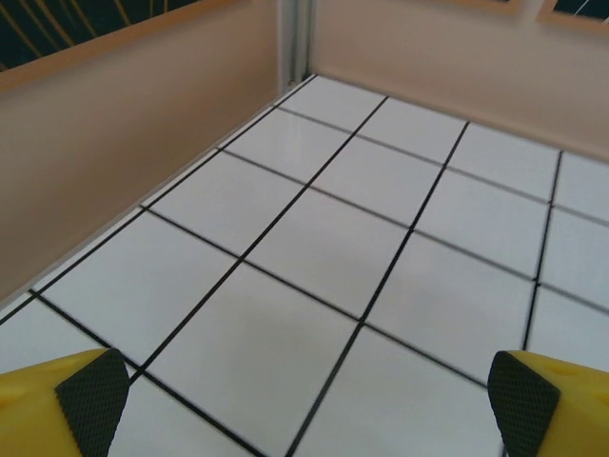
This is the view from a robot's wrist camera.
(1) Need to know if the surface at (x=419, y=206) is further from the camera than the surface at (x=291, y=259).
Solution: yep
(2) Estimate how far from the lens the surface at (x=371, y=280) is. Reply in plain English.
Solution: The surface at (x=371, y=280) has a depth from the camera of 0.277 m.
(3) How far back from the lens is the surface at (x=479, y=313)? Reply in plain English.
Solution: The z-distance from the camera to the surface at (x=479, y=313) is 0.261 m.
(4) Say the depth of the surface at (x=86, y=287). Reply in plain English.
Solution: The range from the camera to the surface at (x=86, y=287) is 0.262 m.
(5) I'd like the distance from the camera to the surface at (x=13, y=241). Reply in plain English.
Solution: The surface at (x=13, y=241) appears at a camera distance of 0.267 m.
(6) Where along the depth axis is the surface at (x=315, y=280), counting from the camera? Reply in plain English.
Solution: The camera sees the surface at (x=315, y=280) at a depth of 0.275 m.
